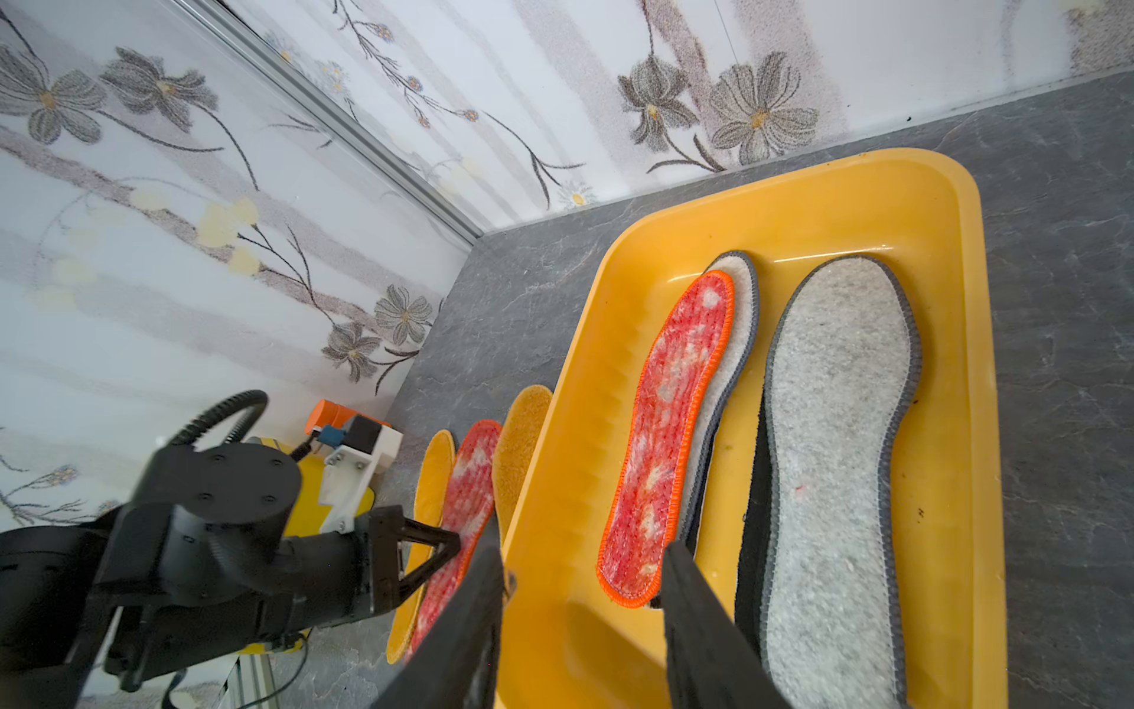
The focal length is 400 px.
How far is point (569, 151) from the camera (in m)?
0.543
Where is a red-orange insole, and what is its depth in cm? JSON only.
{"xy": [683, 360], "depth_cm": 31.3}
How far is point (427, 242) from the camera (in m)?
0.802
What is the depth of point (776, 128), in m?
0.390
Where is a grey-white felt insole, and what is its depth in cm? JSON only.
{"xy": [844, 358], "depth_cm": 24.9}
